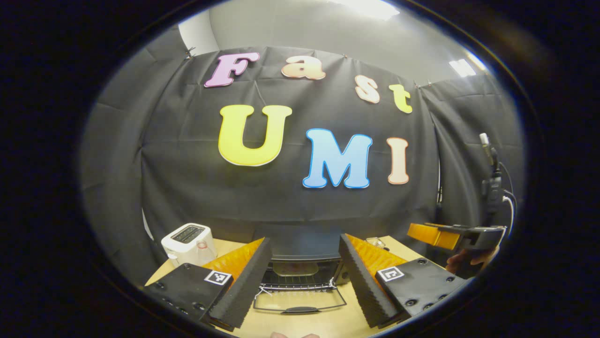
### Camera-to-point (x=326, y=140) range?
~27.3 in.

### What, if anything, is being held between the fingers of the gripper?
The gripper is not holding anything between its fingers.

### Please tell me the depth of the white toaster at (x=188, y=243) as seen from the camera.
~13.4 in.

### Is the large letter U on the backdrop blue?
No, it is yellow.

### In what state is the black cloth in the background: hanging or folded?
Hanging

